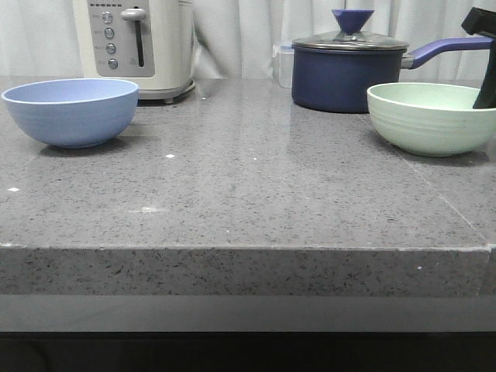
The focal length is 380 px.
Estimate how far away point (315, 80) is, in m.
0.54
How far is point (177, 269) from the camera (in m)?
0.25
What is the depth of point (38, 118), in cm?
35.7
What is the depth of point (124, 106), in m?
0.39
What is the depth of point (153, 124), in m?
0.58
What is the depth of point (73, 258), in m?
0.25
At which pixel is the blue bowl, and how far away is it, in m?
(60, 112), 0.356 m
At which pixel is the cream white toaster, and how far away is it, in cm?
(148, 44), 54.3 cm
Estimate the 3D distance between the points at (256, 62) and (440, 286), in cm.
65.8
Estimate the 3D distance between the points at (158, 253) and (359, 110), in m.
0.40
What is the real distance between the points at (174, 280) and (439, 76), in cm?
82.3
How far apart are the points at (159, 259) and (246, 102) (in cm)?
64.6
